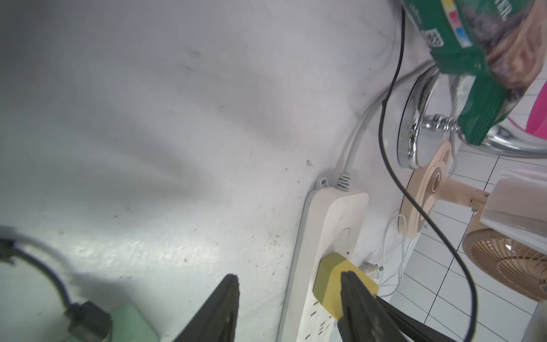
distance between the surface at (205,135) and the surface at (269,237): 0.100 m
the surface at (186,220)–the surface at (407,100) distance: 0.300 m
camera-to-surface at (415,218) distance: 0.403 m
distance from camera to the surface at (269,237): 0.167 m
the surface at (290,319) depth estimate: 0.201 m
